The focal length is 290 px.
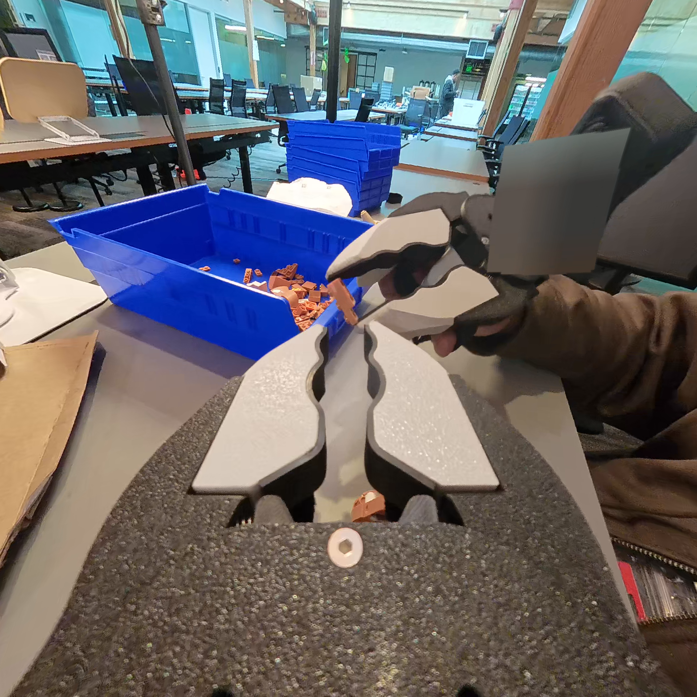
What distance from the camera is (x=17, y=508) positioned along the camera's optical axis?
0.192m

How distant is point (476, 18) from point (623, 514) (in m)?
7.733

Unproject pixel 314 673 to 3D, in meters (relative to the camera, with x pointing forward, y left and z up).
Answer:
(0.038, 0.004, -0.042)

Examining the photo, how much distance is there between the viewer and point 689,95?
2415 millimetres

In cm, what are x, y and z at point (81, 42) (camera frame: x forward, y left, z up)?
(470.4, 429.5, 492.0)

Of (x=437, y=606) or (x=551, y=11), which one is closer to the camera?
(x=437, y=606)

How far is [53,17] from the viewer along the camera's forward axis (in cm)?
443.6

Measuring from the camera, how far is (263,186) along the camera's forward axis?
3525mm

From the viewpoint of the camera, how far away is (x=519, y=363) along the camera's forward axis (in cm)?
35.8

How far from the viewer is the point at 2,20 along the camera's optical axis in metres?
4.040

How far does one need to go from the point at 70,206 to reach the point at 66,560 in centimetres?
367.5

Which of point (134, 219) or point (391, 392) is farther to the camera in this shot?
point (134, 219)

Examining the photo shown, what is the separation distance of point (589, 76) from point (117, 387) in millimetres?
1834

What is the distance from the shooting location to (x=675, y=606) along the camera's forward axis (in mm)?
194

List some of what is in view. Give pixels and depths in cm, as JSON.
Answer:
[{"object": "grey tabletop", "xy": [158, 377], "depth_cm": 28.9}, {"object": "open blue plastic bin", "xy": [181, 290], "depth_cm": 28.2}]

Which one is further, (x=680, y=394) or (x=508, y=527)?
(x=680, y=394)

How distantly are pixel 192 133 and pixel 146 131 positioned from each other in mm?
254

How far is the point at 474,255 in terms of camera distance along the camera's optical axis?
0.194 meters
